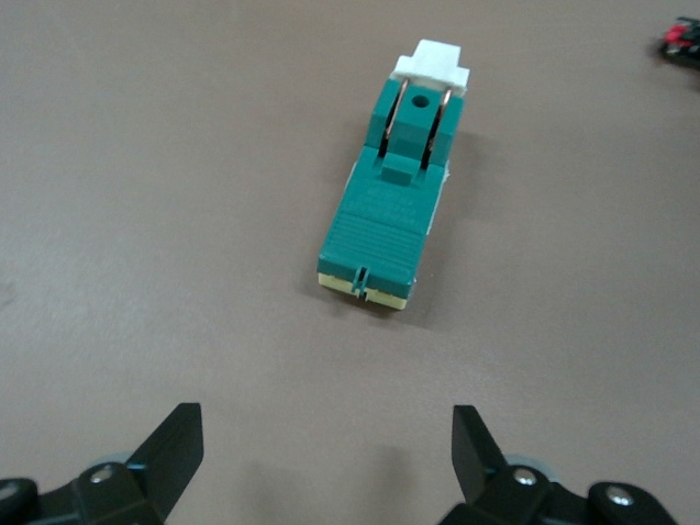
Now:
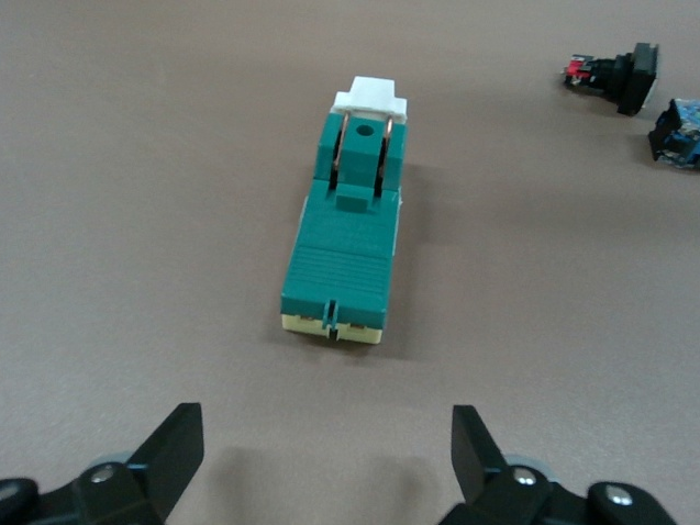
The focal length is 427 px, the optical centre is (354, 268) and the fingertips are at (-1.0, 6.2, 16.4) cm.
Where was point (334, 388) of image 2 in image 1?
[356, 344]
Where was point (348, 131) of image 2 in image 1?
[404, 100]
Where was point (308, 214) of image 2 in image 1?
[353, 181]
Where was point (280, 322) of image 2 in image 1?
[316, 278]
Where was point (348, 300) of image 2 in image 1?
[378, 269]
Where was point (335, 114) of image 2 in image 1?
[394, 80]
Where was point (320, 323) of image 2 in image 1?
[351, 285]
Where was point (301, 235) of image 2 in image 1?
[344, 202]
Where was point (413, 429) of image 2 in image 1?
[421, 390]
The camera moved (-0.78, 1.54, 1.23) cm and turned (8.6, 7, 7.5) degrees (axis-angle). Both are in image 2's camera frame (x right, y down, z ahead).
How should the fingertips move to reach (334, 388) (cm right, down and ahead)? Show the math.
In image 1: (356, 344)
Lens distortion: small
Without the rotation = (356, 344) rotated by (-8.6, -7, -7.5) degrees = (317, 416)
Disparity in y = 416 − 388 = 28 px
Pixels from centre = 416 − 268 = 148 px
Depth = (focal length × move down − pixels from centre × move ahead) / disparity = (427 × 1.54 − 148 × 1.23) / 28 = (657.58 − 182.04) / 28 = 475.54 / 28 = 17.0 cm
Right of the camera = (x − centre x) × depth / focal length = (334 − 354) × 17.0 / 427 = -0.8 cm
Down from the camera = (y − centre y) × depth / focal length = (388 − 268) × 17.0 / 427 = 4.8 cm
Offset = (right, down, depth) − fingertips = (-0.8, 4.8, 17.0) − (-1.0, 6.2, 16.4) = (0.2, -1.4, 0.6) cm
Between the fingers? maybe
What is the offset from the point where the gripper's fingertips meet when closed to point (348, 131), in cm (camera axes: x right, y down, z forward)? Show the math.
In image 1: (404, 100)
Lens distortion: small
Without the rotation = (404, 100) rotated by (-8.6, -7, -7.5) degrees = (333, 169)
Disparity in y = 169 − 131 = 38 px
Pixels from centre = 169 − 268 = -99 px
Depth = (focal length × move down − pixels from centre × move ahead) / disparity = (427 × 1.54 − (-99) × 1.23) / 38 = (657.58 − (-121.77)) / 38 = 779.35 / 38 = 20.5 cm
Right of the camera = (x − centre x) × depth / focal length = (348 − 354) × 20.5 / 427 = -0.3 cm
Down from the camera = (y − centre y) × depth / focal length = (131 − 268) × 20.5 / 427 = -6.6 cm
Offset = (right, down, depth) − fingertips = (-0.3, -6.6, 20.5) − (-1.0, 6.2, 16.4) = (0.7, -12.8, 4.1) cm
Between the fingers? no
